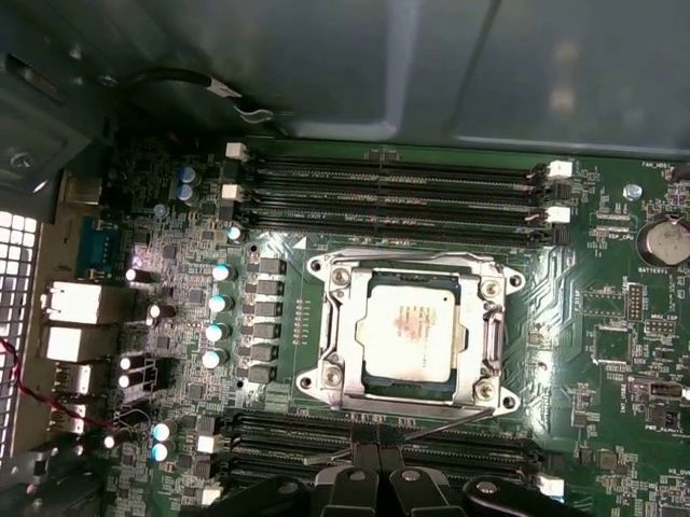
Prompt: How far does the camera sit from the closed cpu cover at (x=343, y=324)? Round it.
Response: 8 inches

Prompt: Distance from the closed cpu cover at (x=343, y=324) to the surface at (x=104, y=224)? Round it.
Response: 5 inches

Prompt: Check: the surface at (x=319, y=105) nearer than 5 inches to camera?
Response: no

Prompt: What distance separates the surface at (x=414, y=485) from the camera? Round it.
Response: 4 inches

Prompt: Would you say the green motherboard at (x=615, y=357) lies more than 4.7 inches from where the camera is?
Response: yes

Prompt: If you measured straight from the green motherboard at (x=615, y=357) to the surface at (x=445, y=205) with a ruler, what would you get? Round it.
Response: 4 inches

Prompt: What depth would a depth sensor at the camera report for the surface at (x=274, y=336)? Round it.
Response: 8 inches

